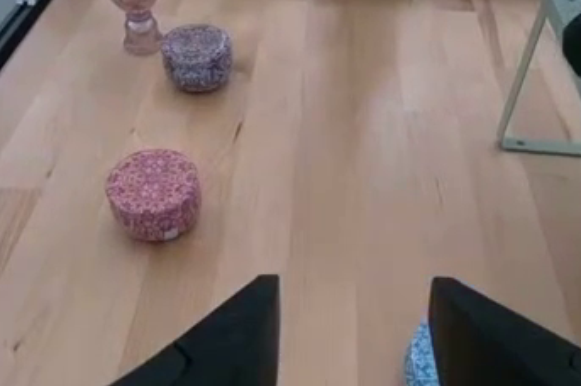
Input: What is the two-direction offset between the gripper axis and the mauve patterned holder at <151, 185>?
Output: left by 117 mm, down by 60 mm
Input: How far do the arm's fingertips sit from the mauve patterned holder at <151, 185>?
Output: 286 mm
